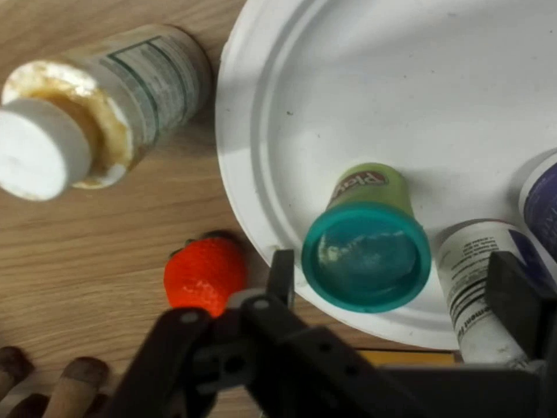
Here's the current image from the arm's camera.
How far is the white bottle at column 480, row 284 from me, looking through this camera in millimetres? Roughly is fine. -> 161mm
Is point column 295, row 299 farther from the camera than point column 252, row 125, or is it the other way around? -> Point column 295, row 299
Could you estimate how far the teal-topped jar at column 366, row 256 is from the camera in millimetres? Roughly is fine. -> 166mm
camera distance: point column 411, row 305 less than point column 348, row 21? Answer yes or no. -> No
Range to point column 400, row 90 in millimetres? Roughly is fine. -> 178mm
Please report the distance between the lens and point column 458, row 183. In millimetres, please. Roughly is fine. -> 193mm
Find the distance between point column 513, row 97 and the camera. In millimetres, please. Roughly is fine. -> 168mm
